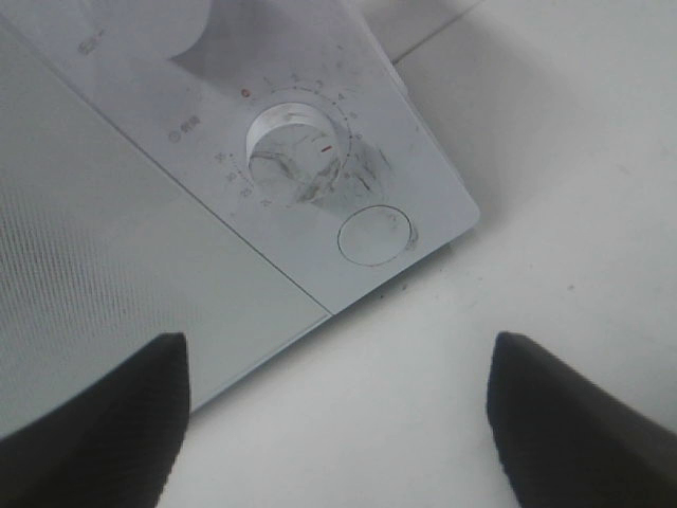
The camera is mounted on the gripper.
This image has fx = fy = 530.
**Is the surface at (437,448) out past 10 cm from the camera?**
yes

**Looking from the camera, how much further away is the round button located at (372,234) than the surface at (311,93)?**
approximately 4.6 cm

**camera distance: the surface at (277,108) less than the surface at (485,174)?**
yes

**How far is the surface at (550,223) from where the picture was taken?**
approximately 25.4 cm

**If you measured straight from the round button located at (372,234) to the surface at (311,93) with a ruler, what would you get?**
approximately 7.6 cm

